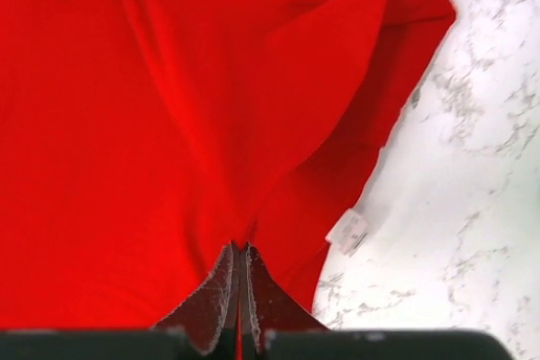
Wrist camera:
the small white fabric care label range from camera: 26.9 centimetres
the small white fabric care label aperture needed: 2.0 centimetres
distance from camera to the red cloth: 29.4 centimetres
